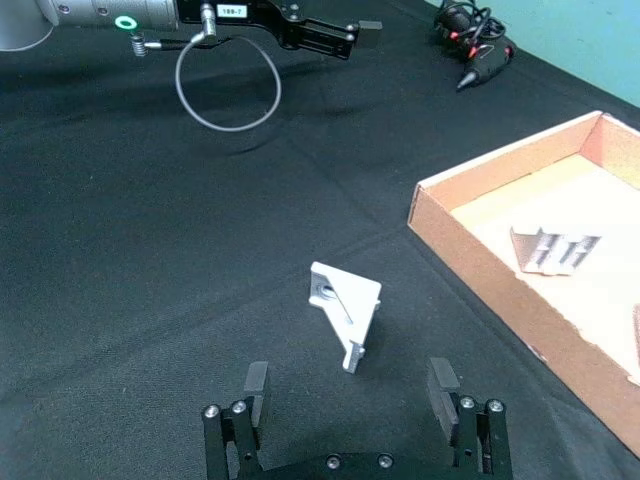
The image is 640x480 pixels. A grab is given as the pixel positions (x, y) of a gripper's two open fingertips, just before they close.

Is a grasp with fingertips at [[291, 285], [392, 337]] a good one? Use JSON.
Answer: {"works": true}

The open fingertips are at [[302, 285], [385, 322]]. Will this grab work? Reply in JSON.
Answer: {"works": true}

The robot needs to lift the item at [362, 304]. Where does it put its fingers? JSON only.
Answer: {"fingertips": [[282, 306], [406, 343]]}

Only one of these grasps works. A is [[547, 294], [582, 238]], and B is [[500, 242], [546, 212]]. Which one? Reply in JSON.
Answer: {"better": "A", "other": "slips"}

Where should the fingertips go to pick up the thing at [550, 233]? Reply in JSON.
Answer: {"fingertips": [[502, 273], [540, 220]]}

